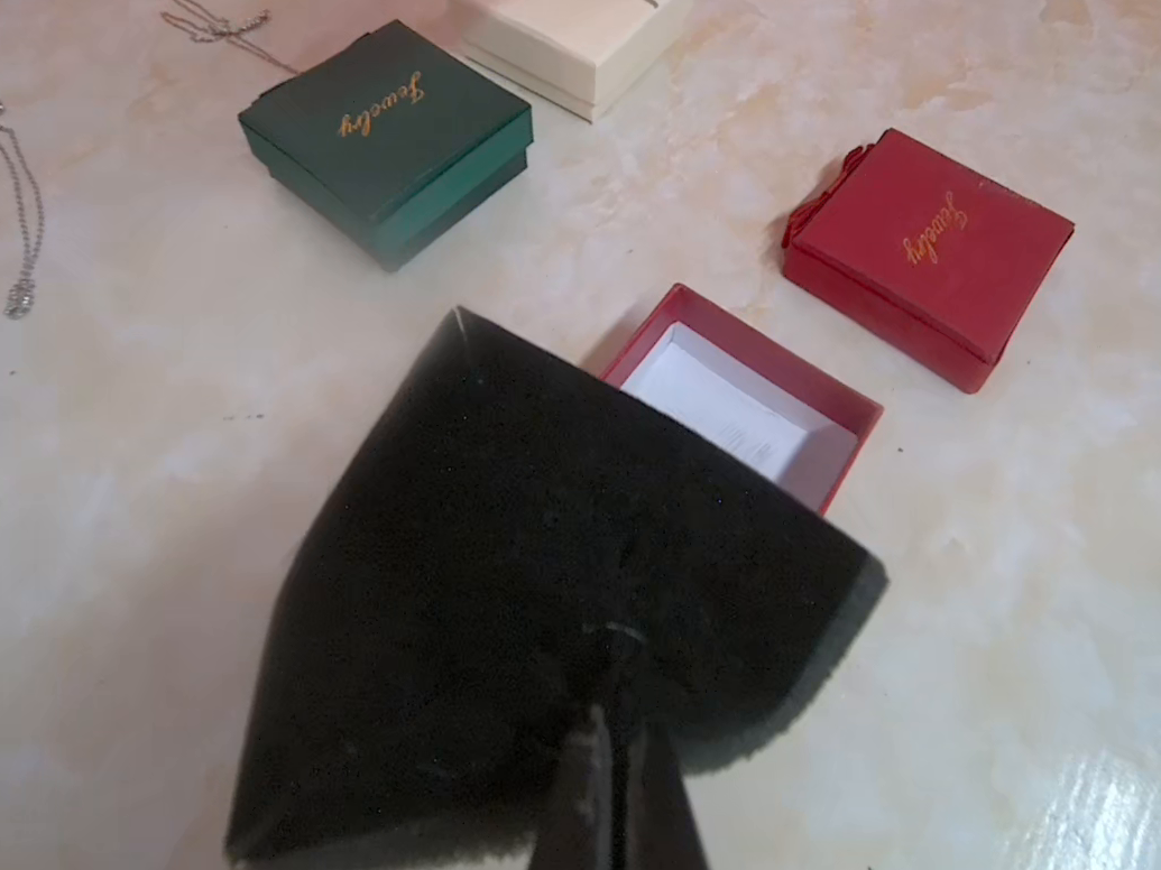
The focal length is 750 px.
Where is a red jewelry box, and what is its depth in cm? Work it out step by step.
Pixel: (912, 244)
Edge pixels: (820, 193), (1023, 310)
Apparent size = sqrt((1023 - 820)^2 + (310 - 193)^2) = 234 px
Real size: about 8.7 cm
Depth = focal length * real size / apparent size = 750 * 8.7 / 234 = 27.9 cm
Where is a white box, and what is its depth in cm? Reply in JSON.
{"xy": [576, 7], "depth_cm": 35.1}
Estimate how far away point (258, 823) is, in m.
0.089
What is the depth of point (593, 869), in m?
0.069
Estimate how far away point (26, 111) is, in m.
0.348
